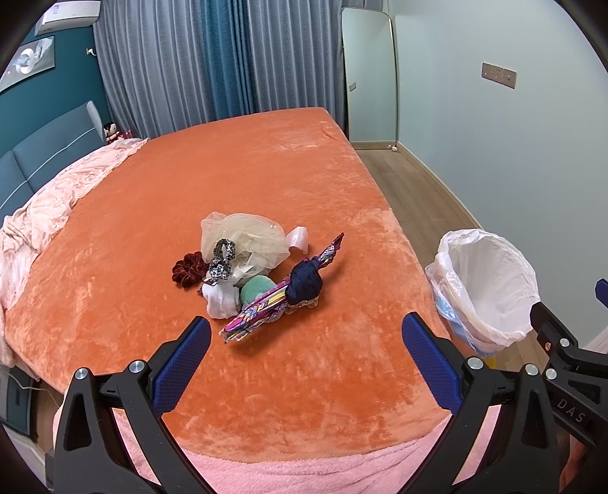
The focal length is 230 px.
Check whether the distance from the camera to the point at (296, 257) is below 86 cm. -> Yes
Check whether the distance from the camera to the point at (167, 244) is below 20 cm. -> No
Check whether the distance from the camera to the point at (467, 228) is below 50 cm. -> No
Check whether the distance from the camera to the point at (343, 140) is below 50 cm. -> No
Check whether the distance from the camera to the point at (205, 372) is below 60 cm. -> Yes
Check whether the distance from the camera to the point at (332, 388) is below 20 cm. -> No
